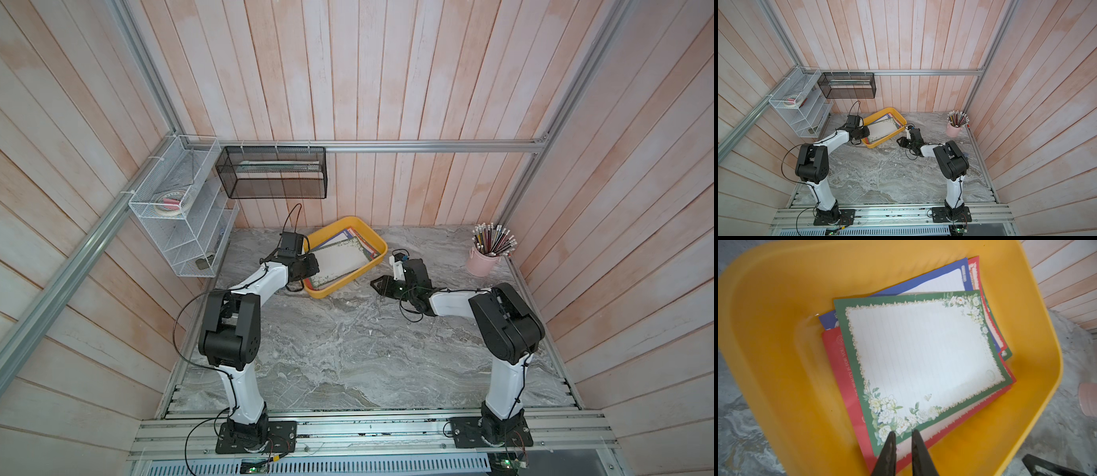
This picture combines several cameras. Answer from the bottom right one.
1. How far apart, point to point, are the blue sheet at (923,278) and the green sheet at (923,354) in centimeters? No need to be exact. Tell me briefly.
Close to 10cm.
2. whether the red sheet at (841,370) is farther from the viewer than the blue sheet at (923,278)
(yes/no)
No.
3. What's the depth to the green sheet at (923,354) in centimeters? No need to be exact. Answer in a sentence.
It's roughly 18cm from the lens.
